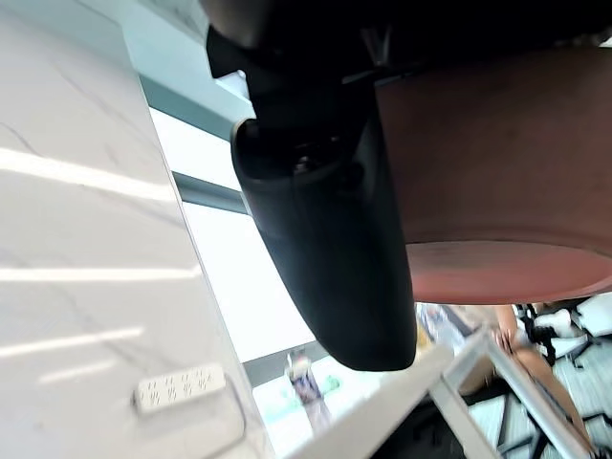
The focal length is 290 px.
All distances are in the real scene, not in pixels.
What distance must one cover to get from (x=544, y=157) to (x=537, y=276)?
83 millimetres

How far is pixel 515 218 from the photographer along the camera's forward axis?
6.8 centimetres

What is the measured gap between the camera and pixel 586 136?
0.060m

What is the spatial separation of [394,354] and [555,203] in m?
0.060

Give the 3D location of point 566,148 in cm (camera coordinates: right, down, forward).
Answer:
(5.3, -1.8, 6.0)

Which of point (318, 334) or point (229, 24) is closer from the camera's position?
point (229, 24)

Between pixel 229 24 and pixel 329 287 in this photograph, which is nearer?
pixel 229 24

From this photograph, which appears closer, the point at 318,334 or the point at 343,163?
the point at 343,163

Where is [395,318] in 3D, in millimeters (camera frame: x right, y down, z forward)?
(24, 25, 84)

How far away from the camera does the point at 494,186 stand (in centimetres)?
6.4

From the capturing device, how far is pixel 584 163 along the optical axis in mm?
63

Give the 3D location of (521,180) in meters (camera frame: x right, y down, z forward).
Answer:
(0.045, -0.011, 0.063)

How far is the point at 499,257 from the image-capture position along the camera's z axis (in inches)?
3.86

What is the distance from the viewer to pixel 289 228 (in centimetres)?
6.1

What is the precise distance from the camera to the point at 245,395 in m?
0.699

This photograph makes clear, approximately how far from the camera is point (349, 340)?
86 mm

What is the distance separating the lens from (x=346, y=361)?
96 mm

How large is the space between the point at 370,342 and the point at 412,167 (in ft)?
0.168
